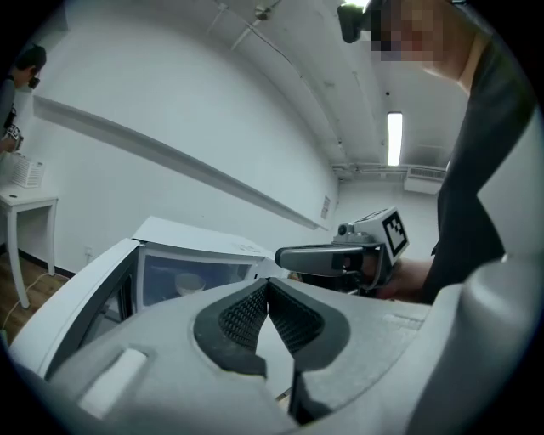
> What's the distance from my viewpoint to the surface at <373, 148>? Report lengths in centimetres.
Approximately 221.7 cm.
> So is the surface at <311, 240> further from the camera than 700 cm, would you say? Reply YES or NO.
NO
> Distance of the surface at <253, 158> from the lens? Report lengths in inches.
About 58.1 in.
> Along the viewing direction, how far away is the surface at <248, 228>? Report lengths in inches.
69.7 in from the camera.
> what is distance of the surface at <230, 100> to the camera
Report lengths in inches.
The camera is 44.5 in from the surface at <230, 100>.
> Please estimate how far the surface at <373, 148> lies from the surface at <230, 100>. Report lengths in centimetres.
Roughly 296.9 cm.
